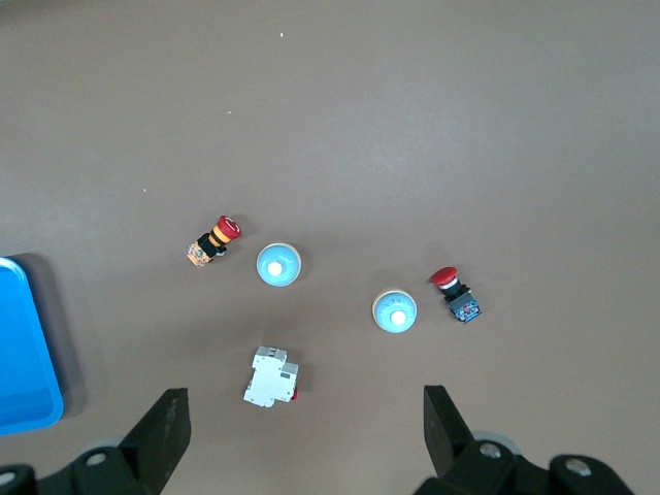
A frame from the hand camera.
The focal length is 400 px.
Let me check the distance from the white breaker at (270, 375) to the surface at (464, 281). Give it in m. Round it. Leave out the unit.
0.32
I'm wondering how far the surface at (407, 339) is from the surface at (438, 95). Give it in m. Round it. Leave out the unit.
0.36
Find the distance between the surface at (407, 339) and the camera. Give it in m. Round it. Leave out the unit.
0.60
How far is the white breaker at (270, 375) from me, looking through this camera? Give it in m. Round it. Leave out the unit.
0.58
